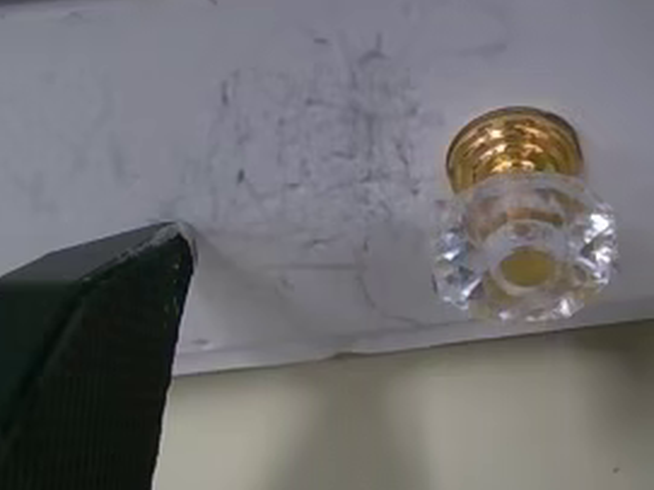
(1) Let's figure out how wide the crystal knob is. Use cm.
Solution: 1.6
(2) What is the depth value of the crystal knob in cm?
Solution: 8.4
